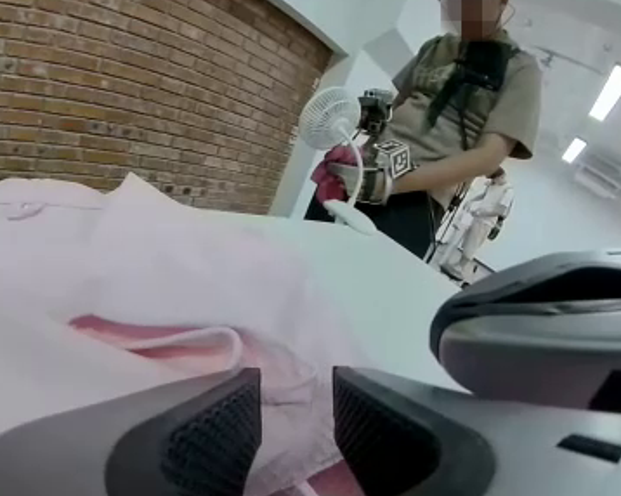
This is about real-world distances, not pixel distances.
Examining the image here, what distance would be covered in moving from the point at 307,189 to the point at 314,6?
39.06 inches

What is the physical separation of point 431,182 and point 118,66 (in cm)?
116.0

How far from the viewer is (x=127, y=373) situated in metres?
0.100

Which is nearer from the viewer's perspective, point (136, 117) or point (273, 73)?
point (136, 117)

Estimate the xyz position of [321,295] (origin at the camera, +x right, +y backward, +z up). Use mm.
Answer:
(10, -224, -41)

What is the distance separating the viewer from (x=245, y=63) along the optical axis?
106.5 centimetres

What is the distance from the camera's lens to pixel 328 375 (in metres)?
0.150

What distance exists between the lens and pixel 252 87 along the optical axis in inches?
45.82

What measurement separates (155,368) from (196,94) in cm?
123.9

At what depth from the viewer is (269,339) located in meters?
0.153

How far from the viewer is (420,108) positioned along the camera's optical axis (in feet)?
2.286

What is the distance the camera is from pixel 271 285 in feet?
0.676

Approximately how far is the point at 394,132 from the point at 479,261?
201.90 inches

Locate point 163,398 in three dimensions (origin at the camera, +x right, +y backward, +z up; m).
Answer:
(-0.048, -0.073, -0.050)

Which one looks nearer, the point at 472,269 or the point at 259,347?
the point at 259,347

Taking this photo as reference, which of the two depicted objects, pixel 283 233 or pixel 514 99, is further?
pixel 514 99

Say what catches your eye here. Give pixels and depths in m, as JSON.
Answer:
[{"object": "person", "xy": [457, 120], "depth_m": 0.638}]

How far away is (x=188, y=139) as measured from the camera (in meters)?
1.100
